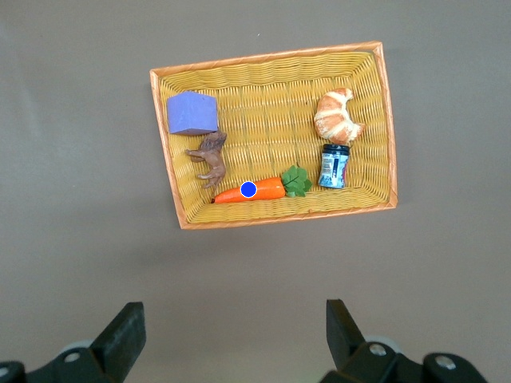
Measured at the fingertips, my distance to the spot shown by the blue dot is 42.6 cm.
